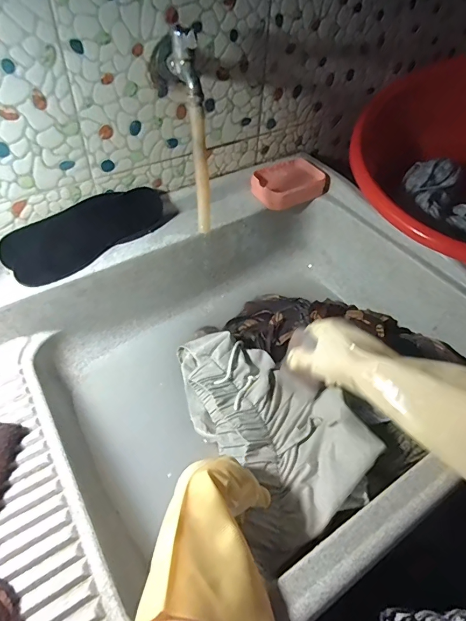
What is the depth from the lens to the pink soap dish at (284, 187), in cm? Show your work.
Edge pixels: (253, 195), (325, 172)
Physical span across the view ≈ 13.6 cm
Apparent span = √((325 − 253)² + (195 − 172)²) = 76 px
Focal length ≈ 390 px
Distance from the camera = focal length × physical span ÷ apparent span = 390 × 13.6 ÷ 76 = 69.8 cm
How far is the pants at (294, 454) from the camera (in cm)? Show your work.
Edge pixels: (195, 338), (297, 553)
Physical span across the view ≈ 33.2 cm
Apparent span = √((297 − 195)² + (553 − 338)²) = 238 px
Distance from the camera = focal length × physical span ÷ apparent span = 390 × 33.2 ÷ 238 = 54.4 cm
